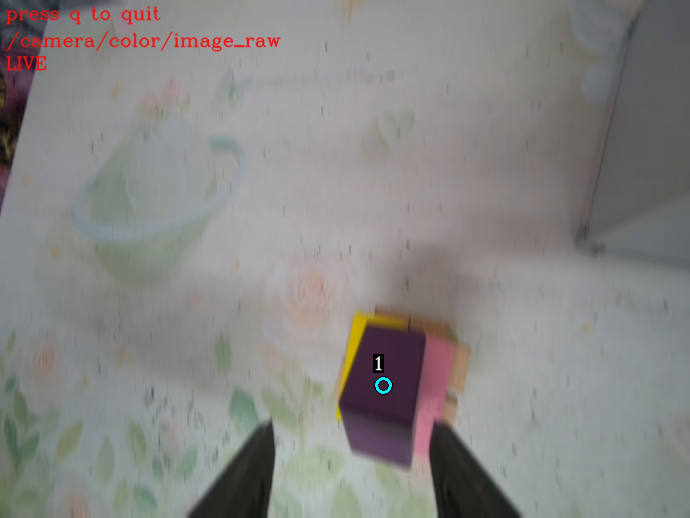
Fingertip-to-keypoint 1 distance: 2.7 cm.
